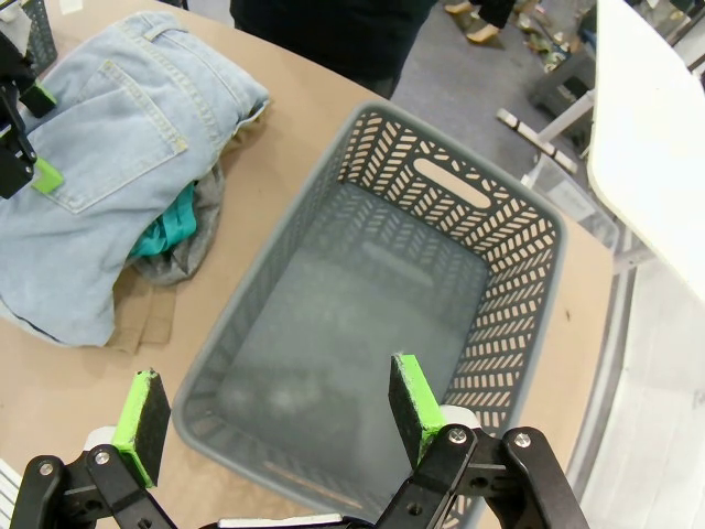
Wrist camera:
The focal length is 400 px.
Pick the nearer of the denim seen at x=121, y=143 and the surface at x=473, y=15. The denim seen at x=121, y=143 sits closer.
